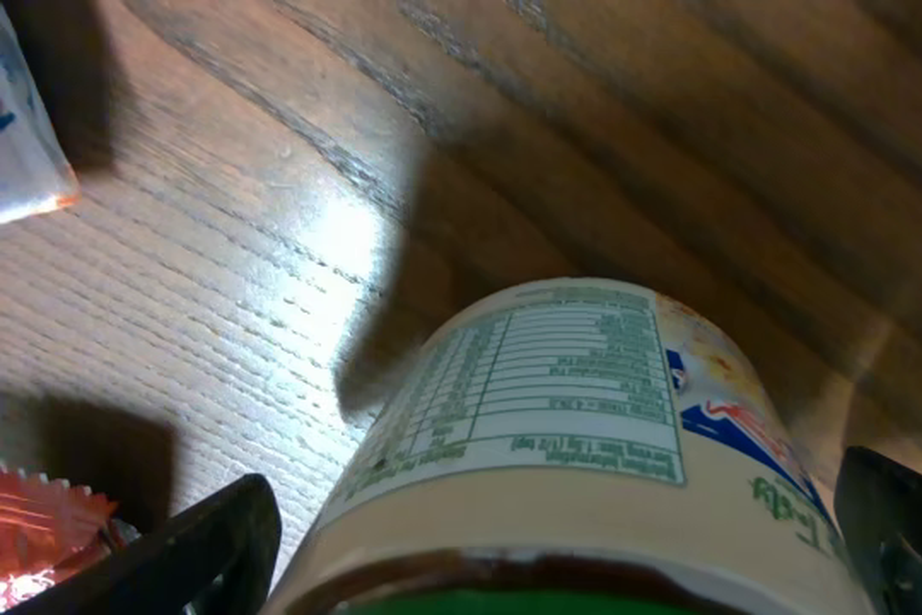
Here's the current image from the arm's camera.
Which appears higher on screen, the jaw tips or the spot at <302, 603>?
The jaw tips.
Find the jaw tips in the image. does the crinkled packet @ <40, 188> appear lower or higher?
Higher.
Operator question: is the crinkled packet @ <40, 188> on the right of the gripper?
Nope.
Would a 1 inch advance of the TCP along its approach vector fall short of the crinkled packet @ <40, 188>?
Nope.
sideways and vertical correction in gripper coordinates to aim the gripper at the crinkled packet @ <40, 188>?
80 mm to the left, 52 mm up.
